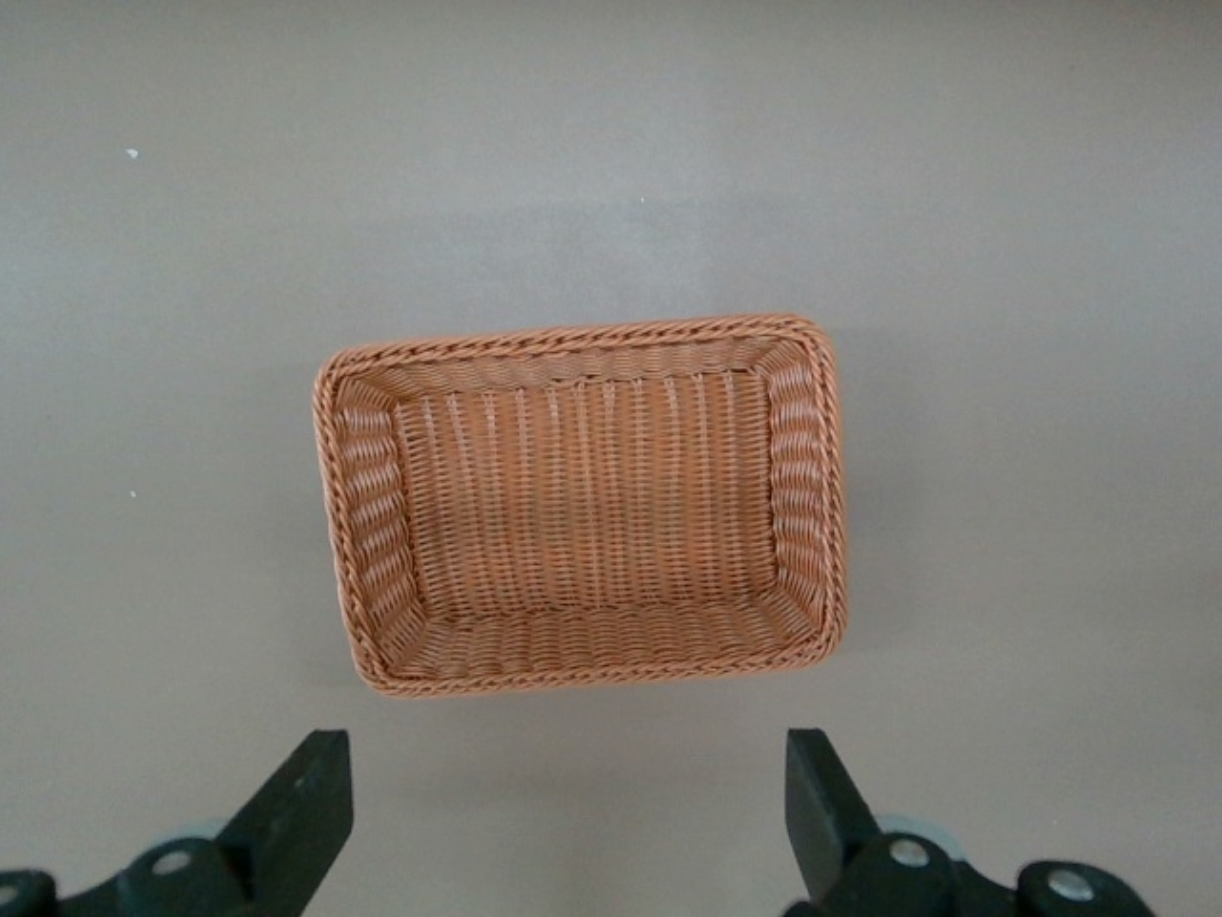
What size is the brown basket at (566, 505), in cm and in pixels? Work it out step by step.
Actual size ~ 34.0 cm
Opposite edges: (330, 523), (841, 488)
Apparent size = sqrt((841 - 330)**2 + (523 - 488)**2) = 512 px
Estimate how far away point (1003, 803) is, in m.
0.596
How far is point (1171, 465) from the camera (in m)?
0.556
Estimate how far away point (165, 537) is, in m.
0.552
